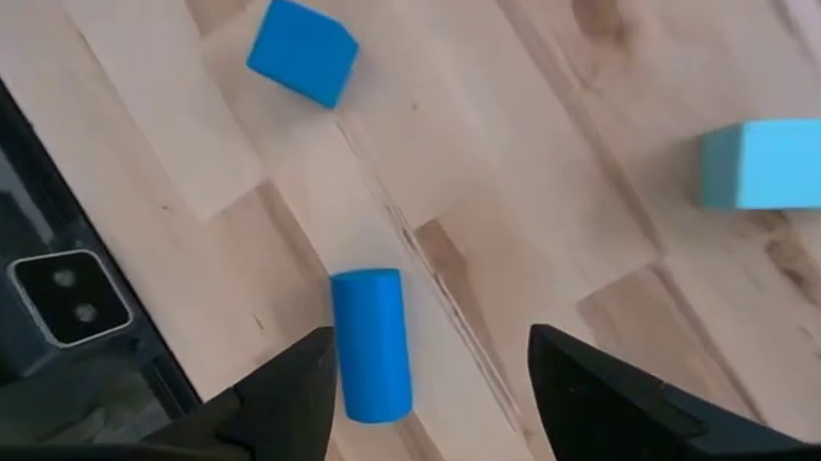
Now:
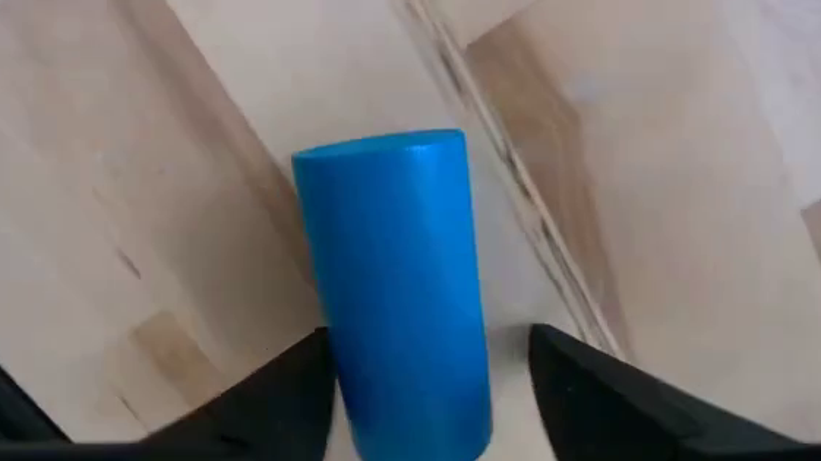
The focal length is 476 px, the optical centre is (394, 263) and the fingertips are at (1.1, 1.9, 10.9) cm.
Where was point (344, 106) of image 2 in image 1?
[360, 251]
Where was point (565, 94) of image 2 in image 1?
[459, 250]
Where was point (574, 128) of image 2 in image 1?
[463, 264]
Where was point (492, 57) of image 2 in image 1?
[426, 235]
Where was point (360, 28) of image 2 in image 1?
[368, 220]
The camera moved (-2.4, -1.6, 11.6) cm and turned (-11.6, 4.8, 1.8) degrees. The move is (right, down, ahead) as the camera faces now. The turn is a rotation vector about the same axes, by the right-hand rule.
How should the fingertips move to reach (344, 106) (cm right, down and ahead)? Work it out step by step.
Match in image 1: (360, 251)
Lens distortion: small
With the camera's turn undone = (360, 251) rotated by (11.6, -4.8, -1.8) degrees = (316, 154)
Parallax in y = 154 - 106 = 48 px
Pixels from centre = 154 - 263 = -109 px
Depth = (focal length * move down - pixels from centre * move ahead) / parallax = (476 * (-1.6) - (-109) * 11.6) / 48 = (-761.6 - (-1264.4)) / 48 = 502.8 / 48 = 10.5 cm
Right of the camera = (x - centre x) * depth / focal length = (344 - 394) * 10.5 / 476 = -1.1 cm
Down from the camera = (y - centre y) * depth / focal length = (106 - 263) * 10.5 / 476 = -3.5 cm
Offset = (right, down, depth) - fingertips = (-1.1, -3.5, 10.5) - (1.1, 1.9, 10.9) = (-2.2, -5.4, -0.4) cm
Is that point where the fingertips would close? no
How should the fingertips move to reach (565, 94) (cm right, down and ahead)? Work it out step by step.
Match in image 1: (459, 250)
Lens distortion: small
With the camera's turn undone = (459, 250) rotated by (11.6, -4.8, -1.8) degrees = (418, 151)
Parallax in x = 418 - 565 = -147 px
Pixels from centre = 418 - 394 = 24 px
Depth = (focal length * move right - pixels from centre * move ahead) / parallax = (476 * (-2.4) - 24 * 11.6) / (-147) = (-1142.4 - 278.4) / (-147) = -1420.8 / (-147) = 9.7 cm
Right of the camera = (x - centre x) * depth / focal length = (565 - 394) * 9.7 / 476 = 3.5 cm
Down from the camera = (y - centre y) * depth / focal length = (94 - 263) * 9.7 / 476 = -3.4 cm
Offset = (right, down, depth) - fingertips = (3.5, -3.4, 9.7) - (1.1, 1.9, 10.9) = (2.4, -5.3, -1.2) cm
Is that point where the fingertips would close? no
